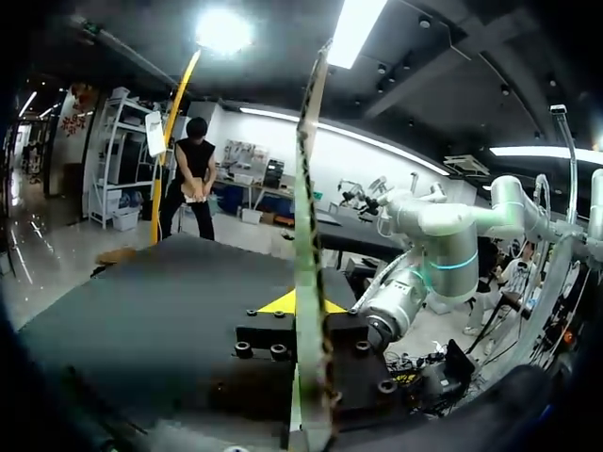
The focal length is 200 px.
> Could you estimate how far the surface at <368, 73> is from the camera? Give it in meters.
Looks like 2.69 meters.
> Tell me if the surface at <259, 169> is beyond 2.5 meters from the camera. Answer yes or no.
Yes
> Who's farther from the camera here, the surface at <350, 115> or the surface at <370, 76>?
I think the surface at <350, 115>.
